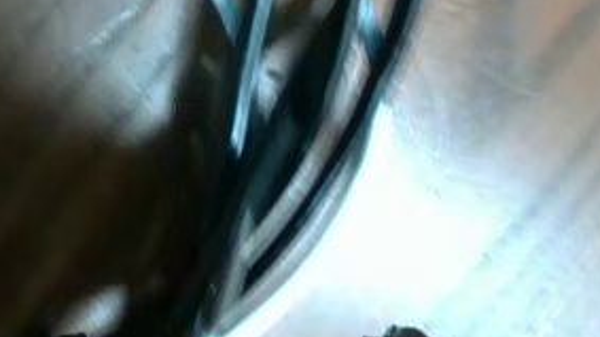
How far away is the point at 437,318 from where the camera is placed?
15.2 centimetres

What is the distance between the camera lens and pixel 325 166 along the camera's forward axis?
4.53 inches

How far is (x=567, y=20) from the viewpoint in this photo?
5.52 inches

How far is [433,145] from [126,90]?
0.062 m

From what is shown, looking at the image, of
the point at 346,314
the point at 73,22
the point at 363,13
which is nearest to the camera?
the point at 73,22

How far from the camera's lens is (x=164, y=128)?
3.94 inches

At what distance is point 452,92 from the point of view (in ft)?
0.427

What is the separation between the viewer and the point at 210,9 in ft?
0.319

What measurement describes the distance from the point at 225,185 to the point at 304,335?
4.0 cm

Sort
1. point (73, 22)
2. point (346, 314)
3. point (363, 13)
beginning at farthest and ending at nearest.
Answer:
point (346, 314) > point (363, 13) > point (73, 22)

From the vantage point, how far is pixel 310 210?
118 millimetres

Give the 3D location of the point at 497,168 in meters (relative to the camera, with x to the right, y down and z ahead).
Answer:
(0.039, 0.000, 0.145)

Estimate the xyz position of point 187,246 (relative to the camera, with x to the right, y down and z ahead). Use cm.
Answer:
(-1.8, 1.2, 10.9)

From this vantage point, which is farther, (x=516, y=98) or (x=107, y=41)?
(x=516, y=98)

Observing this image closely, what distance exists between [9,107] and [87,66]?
12mm

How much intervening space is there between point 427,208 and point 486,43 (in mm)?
33

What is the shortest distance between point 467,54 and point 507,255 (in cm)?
5.1

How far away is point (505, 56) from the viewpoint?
5.29 inches

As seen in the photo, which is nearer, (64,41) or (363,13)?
(64,41)

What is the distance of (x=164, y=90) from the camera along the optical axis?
3.85 inches

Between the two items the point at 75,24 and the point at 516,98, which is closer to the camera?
the point at 75,24

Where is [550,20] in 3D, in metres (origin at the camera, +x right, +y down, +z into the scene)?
(0.048, -0.029, 0.137)

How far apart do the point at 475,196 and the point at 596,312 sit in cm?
6.6
